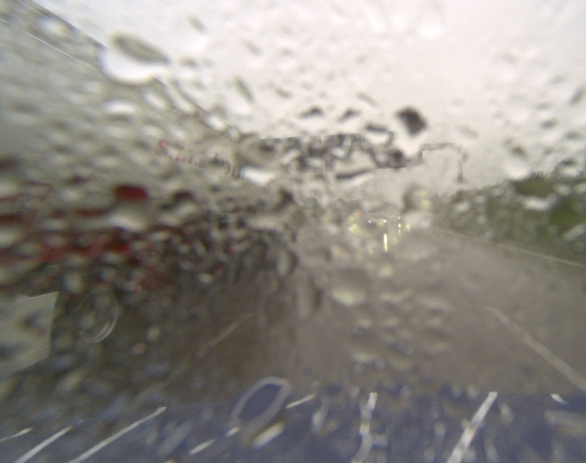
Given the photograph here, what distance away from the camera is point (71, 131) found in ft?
14.0

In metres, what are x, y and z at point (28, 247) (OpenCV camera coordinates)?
(-2.50, 0.14, 4.21)

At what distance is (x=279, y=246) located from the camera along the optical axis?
12.1 meters

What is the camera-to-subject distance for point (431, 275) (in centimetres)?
895

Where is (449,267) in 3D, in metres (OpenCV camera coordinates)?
(4.62, 1.06, 9.64)

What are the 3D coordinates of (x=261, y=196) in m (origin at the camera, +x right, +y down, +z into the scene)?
(-0.72, -0.97, 10.08)

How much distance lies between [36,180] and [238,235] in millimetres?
6121

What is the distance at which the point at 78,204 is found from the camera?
14.9 feet

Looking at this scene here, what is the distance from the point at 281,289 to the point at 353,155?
29.5 m

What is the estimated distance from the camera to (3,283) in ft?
13.7

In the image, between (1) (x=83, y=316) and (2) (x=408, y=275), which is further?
(2) (x=408, y=275)

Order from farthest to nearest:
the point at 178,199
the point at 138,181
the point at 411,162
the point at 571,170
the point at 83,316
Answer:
the point at 411,162
the point at 571,170
the point at 178,199
the point at 138,181
the point at 83,316

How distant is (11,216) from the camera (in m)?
3.90

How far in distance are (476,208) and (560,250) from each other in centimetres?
1886

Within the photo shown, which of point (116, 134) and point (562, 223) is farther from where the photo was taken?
point (562, 223)

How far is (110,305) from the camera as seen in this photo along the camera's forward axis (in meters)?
4.89

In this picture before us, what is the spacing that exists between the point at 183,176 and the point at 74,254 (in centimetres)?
190

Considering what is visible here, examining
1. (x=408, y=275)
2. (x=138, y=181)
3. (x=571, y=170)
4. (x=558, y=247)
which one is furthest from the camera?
(x=571, y=170)

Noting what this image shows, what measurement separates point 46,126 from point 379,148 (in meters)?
32.3

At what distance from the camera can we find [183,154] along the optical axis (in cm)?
640

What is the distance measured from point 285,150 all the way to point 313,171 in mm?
3617

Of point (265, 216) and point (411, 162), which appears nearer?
point (265, 216)

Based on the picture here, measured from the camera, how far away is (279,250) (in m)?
12.0
